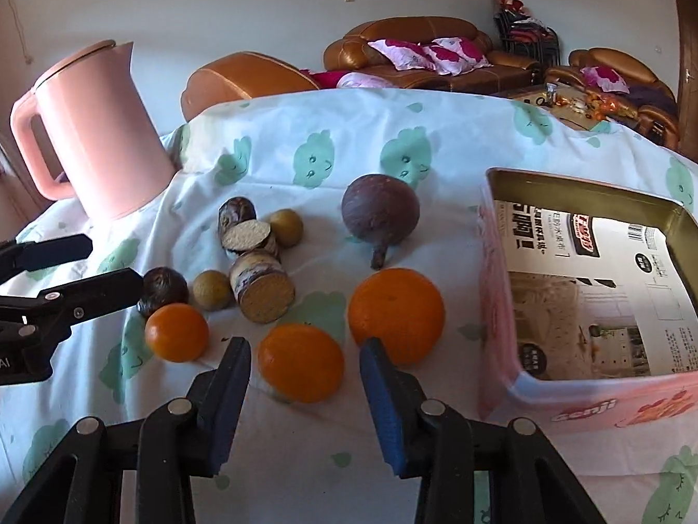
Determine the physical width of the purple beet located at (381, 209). 0.048 m
